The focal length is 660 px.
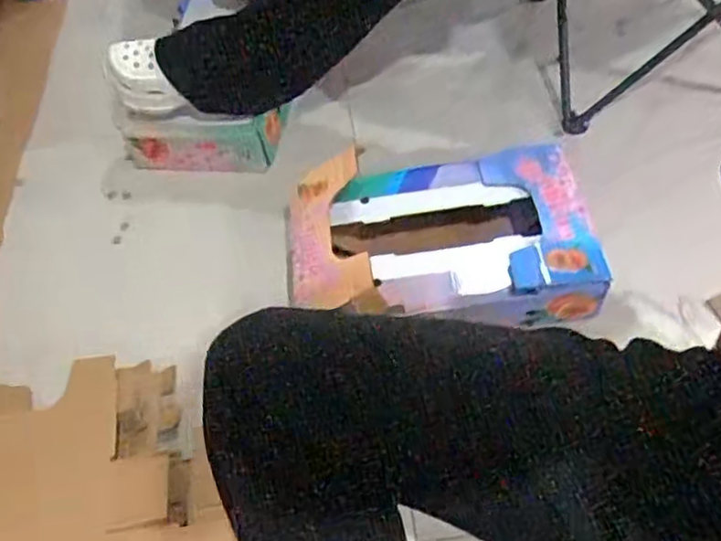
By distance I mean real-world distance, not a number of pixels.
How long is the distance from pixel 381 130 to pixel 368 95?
0.068 metres

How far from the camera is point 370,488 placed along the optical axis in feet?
1.735

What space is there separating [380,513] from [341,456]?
2.10 inches

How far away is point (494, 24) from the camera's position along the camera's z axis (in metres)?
1.302

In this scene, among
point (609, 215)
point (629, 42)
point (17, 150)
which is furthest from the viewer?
point (17, 150)

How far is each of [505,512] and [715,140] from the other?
0.879m

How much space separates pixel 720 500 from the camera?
45.5cm

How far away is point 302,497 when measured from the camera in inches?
21.03

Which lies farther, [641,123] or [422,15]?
[422,15]

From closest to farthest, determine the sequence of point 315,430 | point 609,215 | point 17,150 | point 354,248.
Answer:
point 315,430
point 354,248
point 609,215
point 17,150

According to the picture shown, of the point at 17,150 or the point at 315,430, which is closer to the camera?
the point at 315,430

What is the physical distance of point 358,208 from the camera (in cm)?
96.5

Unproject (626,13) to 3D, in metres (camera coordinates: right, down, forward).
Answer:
(0.482, -0.466, 1.203)

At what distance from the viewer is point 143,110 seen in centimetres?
111.1

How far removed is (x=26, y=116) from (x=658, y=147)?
1343 mm

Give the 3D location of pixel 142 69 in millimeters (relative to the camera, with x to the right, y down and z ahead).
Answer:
(-354, -326, 1078)

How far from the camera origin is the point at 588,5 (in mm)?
1159

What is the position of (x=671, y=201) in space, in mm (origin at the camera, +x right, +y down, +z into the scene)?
(517, -115, 1105)

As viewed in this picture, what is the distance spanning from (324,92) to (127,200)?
42.2 cm

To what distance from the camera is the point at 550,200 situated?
3.053 feet

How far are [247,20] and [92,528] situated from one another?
77.8 cm

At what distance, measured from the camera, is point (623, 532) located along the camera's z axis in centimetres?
47.9

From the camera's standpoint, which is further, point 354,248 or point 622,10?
point 622,10
